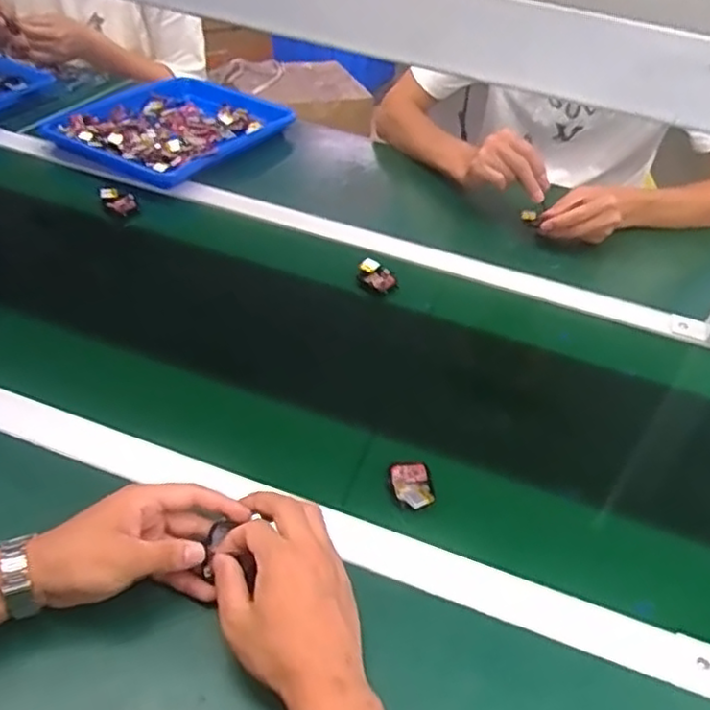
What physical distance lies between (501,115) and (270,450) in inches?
29.21

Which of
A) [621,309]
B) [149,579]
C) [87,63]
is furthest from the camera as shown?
[87,63]

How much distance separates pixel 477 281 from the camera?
0.834 m

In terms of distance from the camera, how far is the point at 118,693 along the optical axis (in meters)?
0.442

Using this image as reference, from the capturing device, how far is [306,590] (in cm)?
42.4

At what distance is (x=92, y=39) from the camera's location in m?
1.168

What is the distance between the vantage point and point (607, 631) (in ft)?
1.678

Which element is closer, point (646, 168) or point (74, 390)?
point (74, 390)

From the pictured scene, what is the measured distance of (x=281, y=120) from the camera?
1.070m

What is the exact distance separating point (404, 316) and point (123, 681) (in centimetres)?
52.0

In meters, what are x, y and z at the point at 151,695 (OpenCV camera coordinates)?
(-0.132, 0.220, 0.444)

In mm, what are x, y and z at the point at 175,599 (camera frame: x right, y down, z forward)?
(-129, 175, 491)

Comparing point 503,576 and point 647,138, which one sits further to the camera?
point 647,138

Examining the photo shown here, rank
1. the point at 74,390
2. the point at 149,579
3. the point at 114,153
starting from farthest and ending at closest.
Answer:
the point at 114,153 > the point at 74,390 > the point at 149,579

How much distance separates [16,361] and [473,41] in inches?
20.51

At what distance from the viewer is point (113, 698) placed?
1.439 ft

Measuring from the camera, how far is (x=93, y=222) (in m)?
0.917

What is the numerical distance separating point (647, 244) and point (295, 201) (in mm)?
527

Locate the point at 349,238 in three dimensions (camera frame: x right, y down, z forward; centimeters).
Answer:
(-0.7, -15.2, 89.1)

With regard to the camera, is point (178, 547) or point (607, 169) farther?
point (607, 169)

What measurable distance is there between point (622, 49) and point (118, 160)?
77.3 cm

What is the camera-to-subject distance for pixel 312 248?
862 millimetres

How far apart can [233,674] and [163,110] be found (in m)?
0.887
